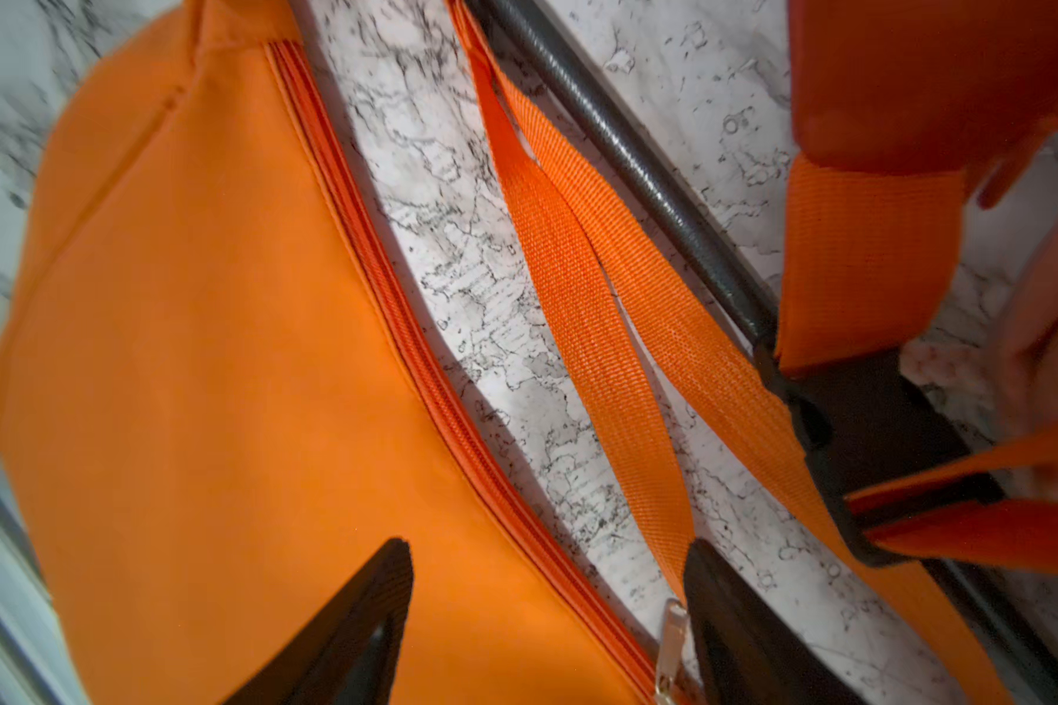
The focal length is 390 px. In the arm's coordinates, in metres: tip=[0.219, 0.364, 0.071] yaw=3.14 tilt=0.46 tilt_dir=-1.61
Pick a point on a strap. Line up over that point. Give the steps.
Strap: at (703, 363)
Going straight down, the gripper lands at: (551, 487)
Error right in the picture ≈ 0.054 m
Error up in the picture ≈ 0.045 m
Picture right, in the arm's axes = (cos(yaw), sin(yaw)) = (cos(3.14), sin(3.14)) = (-1.000, 0.002)
Picture up, in the arm's axes = (-sin(yaw), cos(yaw)) = (-0.002, -1.000)
Move = error right * picture right + error up * picture up = 0.054 * (-1.000, 0.002) + 0.045 * (-0.002, -1.000) = (-0.054, -0.045) m
Target = tip + move = (0.219, 0.364) + (-0.054, -0.045) = (0.165, 0.319) m
Distance to move = sqrt((-0.054)^2 + (-0.045)^2) = 0.070 m
Lined up before the move (within 0.02 m)? 0.070 >= 0.02, so no
